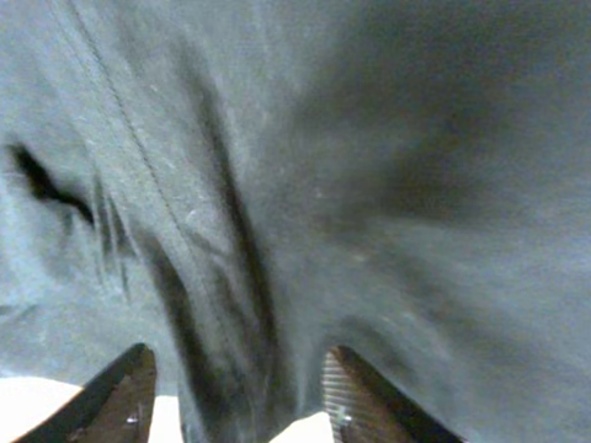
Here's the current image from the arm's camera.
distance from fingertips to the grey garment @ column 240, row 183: 6.7 centimeters
